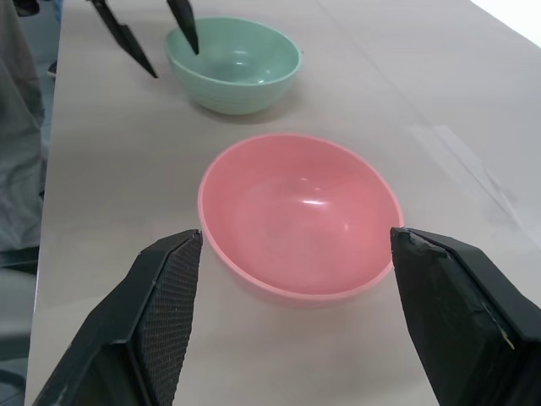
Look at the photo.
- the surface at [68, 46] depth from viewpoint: 36.5cm
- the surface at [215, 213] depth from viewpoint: 22.7cm
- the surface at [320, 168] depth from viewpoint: 27.2cm
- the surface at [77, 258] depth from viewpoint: 22.4cm
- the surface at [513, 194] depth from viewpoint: 34.3cm
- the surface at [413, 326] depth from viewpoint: 8.4cm
